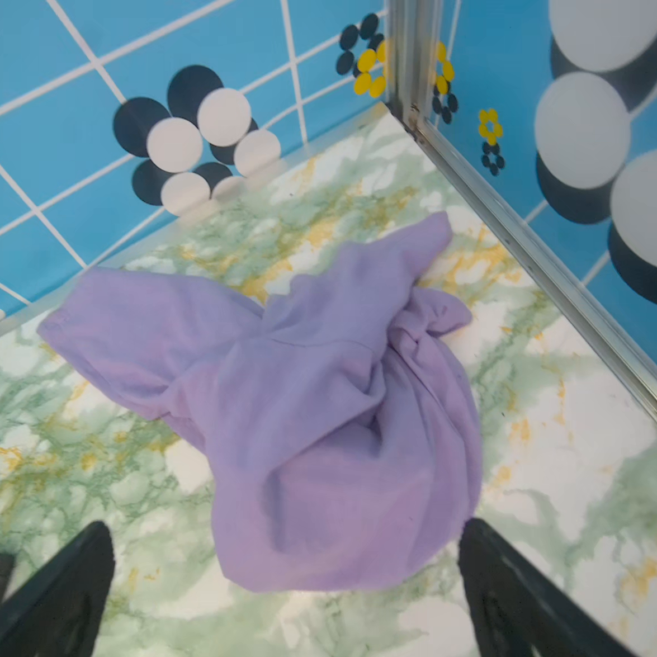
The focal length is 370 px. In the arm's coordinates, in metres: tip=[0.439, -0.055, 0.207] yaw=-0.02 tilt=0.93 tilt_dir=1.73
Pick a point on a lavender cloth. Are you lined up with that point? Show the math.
Lavender cloth: pixel (315, 392)
Going straight down, the gripper lands at: (333, 525)
Error right in the picture: about -0.003 m
Error up in the picture: about 0.063 m
Picture right, in the arm's axes = (cos(yaw), sin(yaw)) = (cos(-0.02), sin(-0.02)) = (1.000, -0.020)
Picture up, in the arm's axes = (-sin(yaw), cos(yaw)) = (0.020, 1.000)
Move = error right * picture right + error up * picture up = -0.003 * (1.000, -0.020) + 0.063 * (0.020, 1.000) = (-0.002, 0.063) m
Target = tip + move = (0.439, -0.055) + (-0.002, 0.063) = (0.437, 0.008) m
Distance to move = sqrt((-0.002)^2 + 0.063^2) = 0.063 m
Lined up (within 0.02 m)? 0.063 >= 0.02, so no
